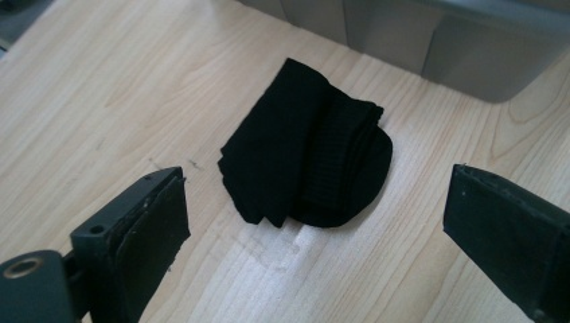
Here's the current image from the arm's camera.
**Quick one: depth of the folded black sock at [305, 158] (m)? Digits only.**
0.183

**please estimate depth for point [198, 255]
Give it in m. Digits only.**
0.208

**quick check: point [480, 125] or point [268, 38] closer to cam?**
point [480, 125]

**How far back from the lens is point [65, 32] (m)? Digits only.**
0.333

